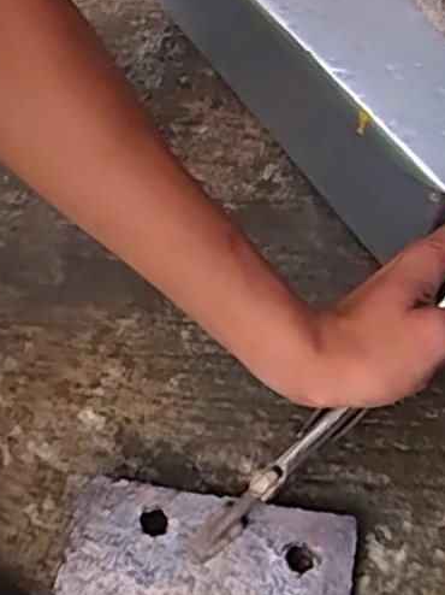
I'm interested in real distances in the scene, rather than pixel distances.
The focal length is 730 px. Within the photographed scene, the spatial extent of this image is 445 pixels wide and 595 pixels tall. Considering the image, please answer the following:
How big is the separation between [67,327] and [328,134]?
0.22 metres

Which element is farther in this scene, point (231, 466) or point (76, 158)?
point (231, 466)

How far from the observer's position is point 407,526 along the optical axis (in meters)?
0.43

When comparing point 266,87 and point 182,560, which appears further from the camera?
point 266,87

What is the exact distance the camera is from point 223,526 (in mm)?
406

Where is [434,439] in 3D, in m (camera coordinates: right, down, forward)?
(0.126, 0.080, 0.448)

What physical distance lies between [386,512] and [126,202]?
232mm

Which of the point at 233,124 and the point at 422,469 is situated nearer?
the point at 422,469

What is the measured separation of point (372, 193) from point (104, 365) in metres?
0.21

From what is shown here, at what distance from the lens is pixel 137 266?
1.179 feet

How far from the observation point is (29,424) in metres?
0.48

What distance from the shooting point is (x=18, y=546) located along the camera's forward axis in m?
0.46

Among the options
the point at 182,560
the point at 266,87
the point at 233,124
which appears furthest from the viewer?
the point at 233,124

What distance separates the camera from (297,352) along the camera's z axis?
35.5 cm

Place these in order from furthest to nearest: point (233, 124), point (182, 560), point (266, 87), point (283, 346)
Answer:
point (233, 124)
point (266, 87)
point (182, 560)
point (283, 346)

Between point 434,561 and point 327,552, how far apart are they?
0.206ft

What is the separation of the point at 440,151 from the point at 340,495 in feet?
0.67

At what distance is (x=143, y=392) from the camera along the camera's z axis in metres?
0.49

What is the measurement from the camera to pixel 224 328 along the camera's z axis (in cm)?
36.1

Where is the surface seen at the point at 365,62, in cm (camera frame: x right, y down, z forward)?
(8.1, -13.3, 39.2)

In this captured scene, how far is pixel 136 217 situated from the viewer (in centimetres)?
33.7

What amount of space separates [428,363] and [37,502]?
0.25 meters

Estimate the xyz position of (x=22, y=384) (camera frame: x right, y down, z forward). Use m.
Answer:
(-0.129, 0.052, 0.496)
